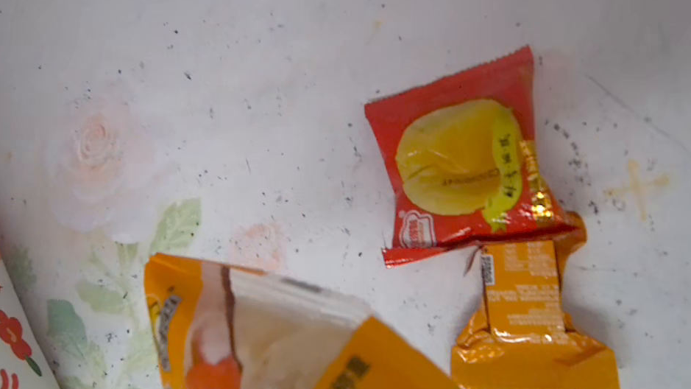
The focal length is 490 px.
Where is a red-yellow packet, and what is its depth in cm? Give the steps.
Position in the image: (452, 130)
Edges: (441, 78), (476, 243)
Size in the image = √((476 − 441)² + (243 − 78)²) = 169 px
Actual size ≈ 8.7 cm
Distance = focal length × actual size / size in the image = 490 × 8.7 / 169 = 25.2 cm
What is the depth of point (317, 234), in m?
0.290
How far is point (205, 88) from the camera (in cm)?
32.3
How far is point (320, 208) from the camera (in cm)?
29.0
